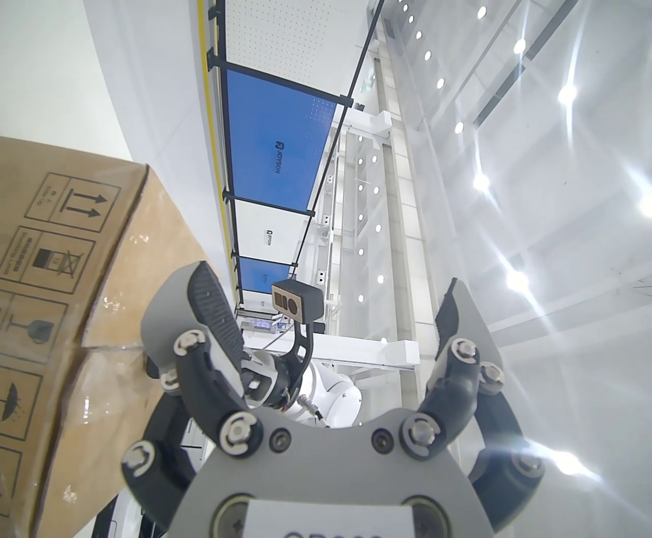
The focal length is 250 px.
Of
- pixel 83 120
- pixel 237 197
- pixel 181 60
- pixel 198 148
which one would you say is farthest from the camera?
pixel 237 197

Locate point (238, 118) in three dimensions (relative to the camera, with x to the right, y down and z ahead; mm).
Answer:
(-889, -1413, 2237)

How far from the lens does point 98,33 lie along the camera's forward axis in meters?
0.782

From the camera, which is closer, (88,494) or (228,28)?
(88,494)

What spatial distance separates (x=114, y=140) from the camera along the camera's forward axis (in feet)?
1.045

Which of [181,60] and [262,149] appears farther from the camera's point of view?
[262,149]

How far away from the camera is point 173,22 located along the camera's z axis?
1.243 m

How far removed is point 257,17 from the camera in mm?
1595

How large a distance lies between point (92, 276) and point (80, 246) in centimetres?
2.0

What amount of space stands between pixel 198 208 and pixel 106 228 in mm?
2486

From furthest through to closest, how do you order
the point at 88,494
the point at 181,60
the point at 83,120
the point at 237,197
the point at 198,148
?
the point at 237,197 > the point at 198,148 > the point at 181,60 > the point at 83,120 > the point at 88,494

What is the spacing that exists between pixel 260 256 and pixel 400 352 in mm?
4814

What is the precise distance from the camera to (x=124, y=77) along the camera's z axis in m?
0.997

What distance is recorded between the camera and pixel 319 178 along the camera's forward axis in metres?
2.887

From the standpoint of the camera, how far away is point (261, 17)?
1595mm

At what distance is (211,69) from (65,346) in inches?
100.30

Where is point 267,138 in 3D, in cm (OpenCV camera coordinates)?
(-65.2, -130.8, 239.8)

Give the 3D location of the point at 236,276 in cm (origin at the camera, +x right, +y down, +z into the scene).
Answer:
(-192.8, 14.8, 488.3)

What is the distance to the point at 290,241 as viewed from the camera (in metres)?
3.827

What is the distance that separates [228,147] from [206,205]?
65.3 centimetres

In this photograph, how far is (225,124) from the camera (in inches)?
89.73

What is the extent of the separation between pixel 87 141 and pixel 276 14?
208.0 centimetres

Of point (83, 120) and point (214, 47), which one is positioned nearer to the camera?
point (83, 120)
